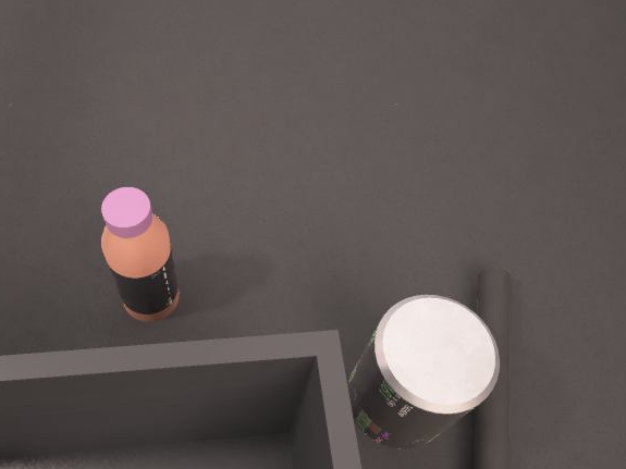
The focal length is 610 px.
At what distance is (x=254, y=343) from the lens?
292 mm

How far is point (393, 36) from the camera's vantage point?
26.06 inches

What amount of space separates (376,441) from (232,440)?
0.102 m

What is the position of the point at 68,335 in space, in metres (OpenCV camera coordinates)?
(-0.190, 0.079, 0.454)

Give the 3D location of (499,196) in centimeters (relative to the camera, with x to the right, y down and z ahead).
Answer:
(16.6, -3.4, 56.8)

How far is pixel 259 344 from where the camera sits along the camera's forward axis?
292mm

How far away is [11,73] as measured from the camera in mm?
582

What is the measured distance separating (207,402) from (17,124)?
36.3 centimetres

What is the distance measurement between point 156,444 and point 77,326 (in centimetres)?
11.3

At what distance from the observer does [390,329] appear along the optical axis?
0.370 meters

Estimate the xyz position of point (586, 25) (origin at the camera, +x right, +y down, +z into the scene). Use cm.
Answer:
(29.4, -22.6, 69.9)

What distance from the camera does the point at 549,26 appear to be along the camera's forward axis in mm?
693

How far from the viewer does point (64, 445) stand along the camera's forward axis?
1.281 ft

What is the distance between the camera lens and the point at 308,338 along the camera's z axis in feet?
0.973

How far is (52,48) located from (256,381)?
1.508ft

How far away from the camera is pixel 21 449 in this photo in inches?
15.24
